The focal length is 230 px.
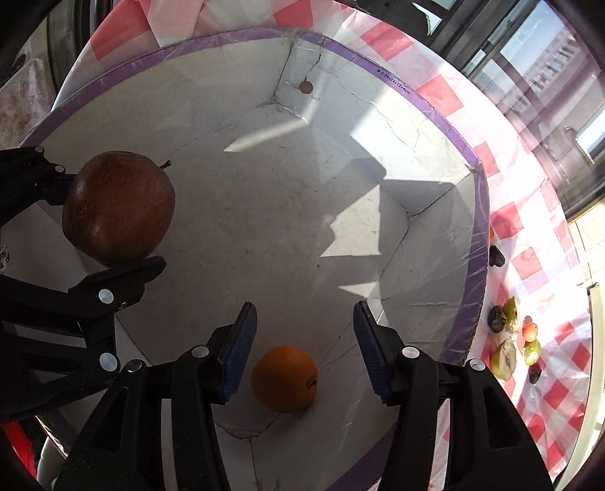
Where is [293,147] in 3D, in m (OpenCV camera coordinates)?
(-0.011, -0.117, 0.245)

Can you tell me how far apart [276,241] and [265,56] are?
198mm

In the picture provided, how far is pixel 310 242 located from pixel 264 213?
48mm

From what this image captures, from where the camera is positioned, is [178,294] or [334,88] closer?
[178,294]

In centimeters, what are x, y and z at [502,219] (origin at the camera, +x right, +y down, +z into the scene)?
(32.2, -5.2, 27.4)

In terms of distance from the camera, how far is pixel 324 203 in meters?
0.229

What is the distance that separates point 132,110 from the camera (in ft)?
0.399

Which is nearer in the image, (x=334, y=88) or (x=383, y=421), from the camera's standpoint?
(x=383, y=421)

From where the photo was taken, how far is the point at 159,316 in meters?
0.145

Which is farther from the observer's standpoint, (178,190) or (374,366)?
(178,190)

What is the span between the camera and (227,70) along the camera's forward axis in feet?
0.540

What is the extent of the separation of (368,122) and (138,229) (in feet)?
0.786

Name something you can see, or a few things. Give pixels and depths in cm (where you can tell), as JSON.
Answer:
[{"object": "red-and-white checked tablecloth", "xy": [529, 264]}, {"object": "orange", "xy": [284, 379], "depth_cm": 12.4}, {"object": "box floor", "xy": [265, 227], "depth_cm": 20.0}]

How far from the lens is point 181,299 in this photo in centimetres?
15.6

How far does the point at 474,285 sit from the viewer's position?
0.331 ft

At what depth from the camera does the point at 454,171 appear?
0.188 m

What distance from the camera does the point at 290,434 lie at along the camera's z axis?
0.372 feet

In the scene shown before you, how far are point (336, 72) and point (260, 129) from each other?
10.9 centimetres
